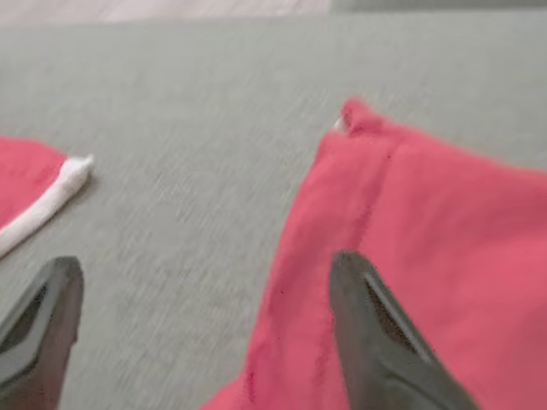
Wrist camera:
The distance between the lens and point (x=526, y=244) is 5.5 in.
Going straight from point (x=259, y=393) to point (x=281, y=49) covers 8.9 in.
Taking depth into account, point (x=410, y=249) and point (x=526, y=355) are 1.2 in apart.
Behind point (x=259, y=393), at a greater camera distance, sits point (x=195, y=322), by 2.5 in.
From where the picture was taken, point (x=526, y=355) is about 4.9 in away.
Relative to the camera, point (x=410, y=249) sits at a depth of 5.4 in.
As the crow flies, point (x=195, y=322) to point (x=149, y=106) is 5.5 in.
